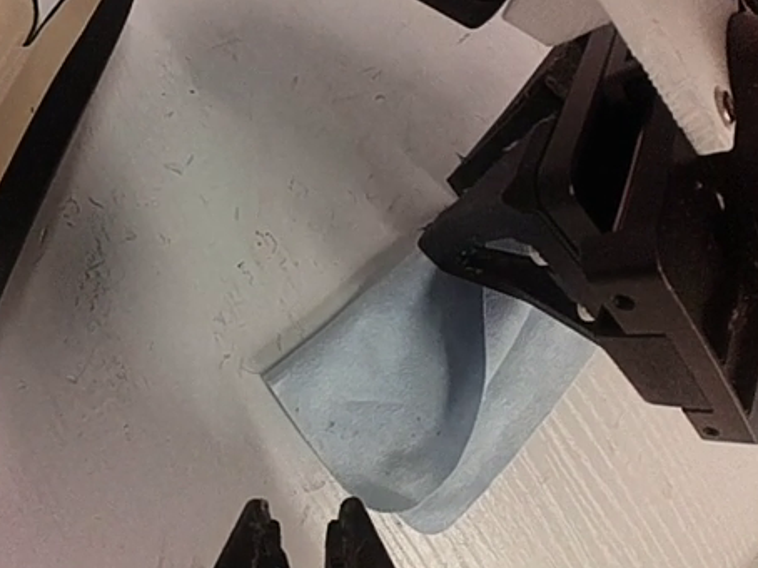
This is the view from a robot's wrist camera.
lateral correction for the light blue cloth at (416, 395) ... right
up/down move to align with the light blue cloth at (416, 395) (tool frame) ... down: 3 centimetres
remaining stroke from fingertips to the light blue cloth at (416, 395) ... 7 centimetres
